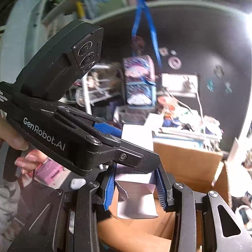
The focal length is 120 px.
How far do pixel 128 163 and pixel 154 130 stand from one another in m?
0.248

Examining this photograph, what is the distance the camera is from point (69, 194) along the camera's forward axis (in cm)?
7.1

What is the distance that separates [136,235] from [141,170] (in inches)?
4.28

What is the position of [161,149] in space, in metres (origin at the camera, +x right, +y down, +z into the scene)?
(0.069, 0.044, 0.220)

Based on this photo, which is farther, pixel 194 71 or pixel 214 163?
pixel 194 71

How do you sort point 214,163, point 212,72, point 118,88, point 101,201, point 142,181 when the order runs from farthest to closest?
point 118,88
point 212,72
point 214,163
point 142,181
point 101,201

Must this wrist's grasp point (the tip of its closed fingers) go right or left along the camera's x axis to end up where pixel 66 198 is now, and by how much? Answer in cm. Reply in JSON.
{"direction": "left", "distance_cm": 5.3}

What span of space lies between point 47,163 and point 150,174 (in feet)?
1.537

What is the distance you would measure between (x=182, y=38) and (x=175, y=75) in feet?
0.525

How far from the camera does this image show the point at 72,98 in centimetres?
36.7

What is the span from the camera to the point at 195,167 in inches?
7.52

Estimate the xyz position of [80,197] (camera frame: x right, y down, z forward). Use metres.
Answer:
(-0.030, 0.046, 0.064)

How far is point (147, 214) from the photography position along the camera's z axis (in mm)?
96

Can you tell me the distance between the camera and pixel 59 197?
2.47 inches

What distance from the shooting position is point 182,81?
0.408 metres

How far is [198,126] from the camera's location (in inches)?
12.16

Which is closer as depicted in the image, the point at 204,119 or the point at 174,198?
the point at 174,198

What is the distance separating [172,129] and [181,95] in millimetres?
193

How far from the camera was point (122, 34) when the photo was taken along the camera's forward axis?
0.366 m

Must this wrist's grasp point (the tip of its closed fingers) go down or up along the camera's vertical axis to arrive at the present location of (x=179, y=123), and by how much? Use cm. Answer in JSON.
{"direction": "up", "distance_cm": 5.1}

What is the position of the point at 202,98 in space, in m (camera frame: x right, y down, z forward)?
(0.295, -0.113, 0.390)

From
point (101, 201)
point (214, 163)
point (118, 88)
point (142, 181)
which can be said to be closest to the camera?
point (101, 201)

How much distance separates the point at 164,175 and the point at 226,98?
1.479 ft

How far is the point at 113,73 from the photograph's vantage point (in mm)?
444

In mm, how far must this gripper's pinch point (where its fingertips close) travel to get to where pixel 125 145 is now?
53

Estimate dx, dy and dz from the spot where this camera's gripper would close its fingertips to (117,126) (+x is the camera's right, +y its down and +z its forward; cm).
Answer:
(-4.0, -4.3, 29.4)
